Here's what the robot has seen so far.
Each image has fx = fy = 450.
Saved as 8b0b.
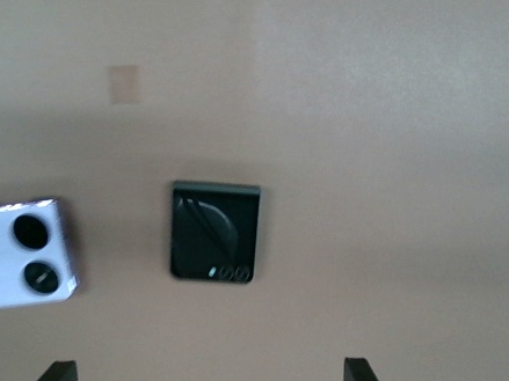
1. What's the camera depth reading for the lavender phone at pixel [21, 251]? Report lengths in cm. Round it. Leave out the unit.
36
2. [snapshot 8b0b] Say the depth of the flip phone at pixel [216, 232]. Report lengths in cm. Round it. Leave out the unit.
37
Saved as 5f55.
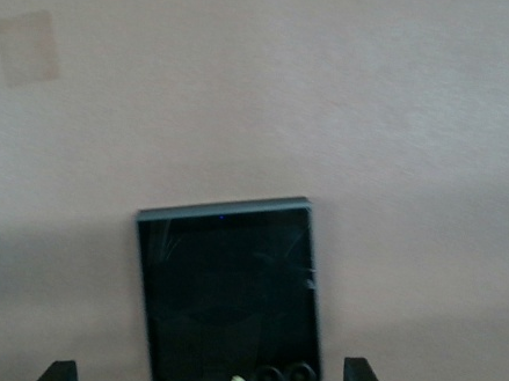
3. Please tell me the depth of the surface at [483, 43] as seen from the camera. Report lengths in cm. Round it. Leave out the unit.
20
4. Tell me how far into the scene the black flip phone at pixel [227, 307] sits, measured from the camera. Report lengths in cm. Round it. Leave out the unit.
19
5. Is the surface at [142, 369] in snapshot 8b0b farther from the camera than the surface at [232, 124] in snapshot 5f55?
Yep
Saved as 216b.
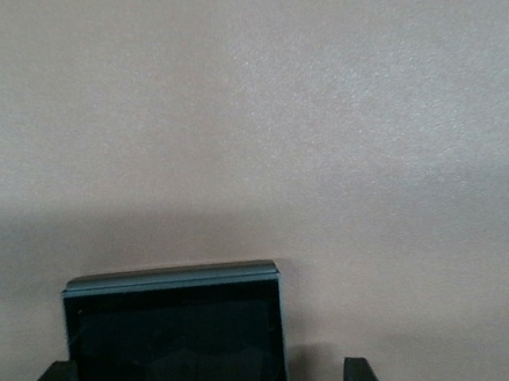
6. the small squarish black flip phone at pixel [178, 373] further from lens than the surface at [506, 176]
Nope
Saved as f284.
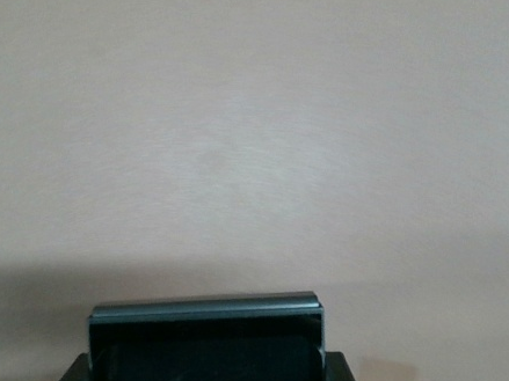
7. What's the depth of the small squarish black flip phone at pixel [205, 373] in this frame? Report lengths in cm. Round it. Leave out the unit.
14
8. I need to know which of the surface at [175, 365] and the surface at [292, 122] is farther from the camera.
surface at [292, 122]
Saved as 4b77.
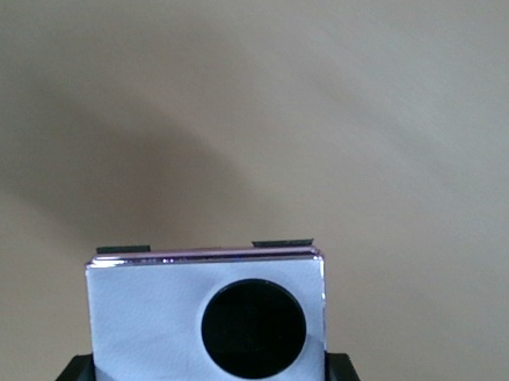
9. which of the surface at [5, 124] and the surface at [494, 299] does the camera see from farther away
surface at [494, 299]
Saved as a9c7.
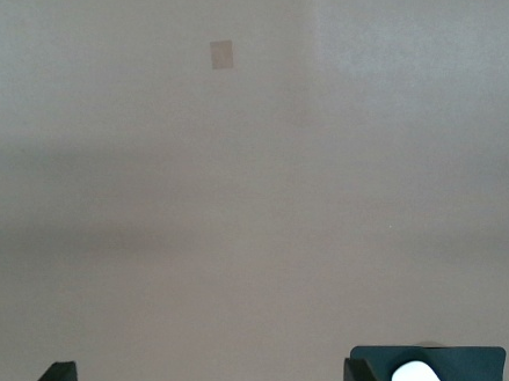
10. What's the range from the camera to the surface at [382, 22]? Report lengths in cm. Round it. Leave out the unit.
50
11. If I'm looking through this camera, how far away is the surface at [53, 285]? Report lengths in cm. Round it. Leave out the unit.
55
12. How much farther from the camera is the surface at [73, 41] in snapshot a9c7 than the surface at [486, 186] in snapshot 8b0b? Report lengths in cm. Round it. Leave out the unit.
10
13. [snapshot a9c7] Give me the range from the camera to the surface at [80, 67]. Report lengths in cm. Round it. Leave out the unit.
49
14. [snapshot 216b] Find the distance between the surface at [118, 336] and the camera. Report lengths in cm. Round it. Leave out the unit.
14
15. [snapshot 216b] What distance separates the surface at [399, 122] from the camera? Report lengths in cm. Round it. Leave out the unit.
17
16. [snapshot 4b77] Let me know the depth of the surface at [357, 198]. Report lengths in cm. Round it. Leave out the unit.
29
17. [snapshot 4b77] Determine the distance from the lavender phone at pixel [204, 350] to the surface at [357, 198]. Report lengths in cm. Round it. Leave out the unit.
17
